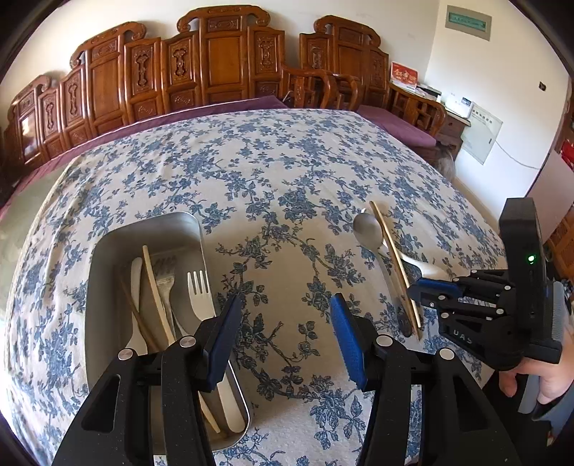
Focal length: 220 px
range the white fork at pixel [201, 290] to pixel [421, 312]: 24 centimetres
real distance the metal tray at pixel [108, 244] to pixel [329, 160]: 38 centimetres
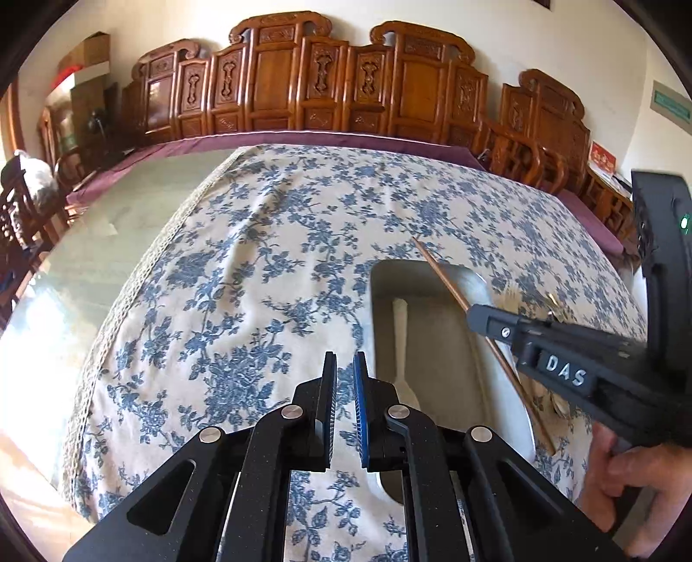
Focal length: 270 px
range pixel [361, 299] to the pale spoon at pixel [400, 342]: 7 centimetres
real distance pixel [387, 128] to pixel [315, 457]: 133 centimetres
